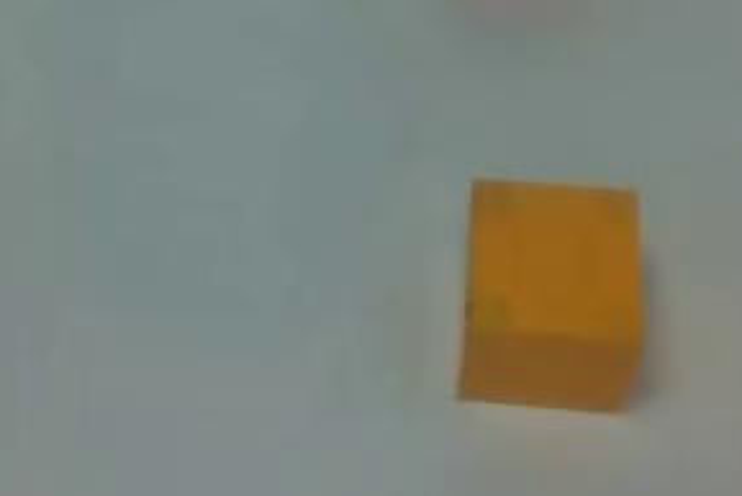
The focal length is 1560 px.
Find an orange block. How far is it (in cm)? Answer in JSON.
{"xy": [555, 299], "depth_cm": 35.6}
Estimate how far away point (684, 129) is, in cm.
42.9
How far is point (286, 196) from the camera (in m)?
0.415
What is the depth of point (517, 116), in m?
0.432
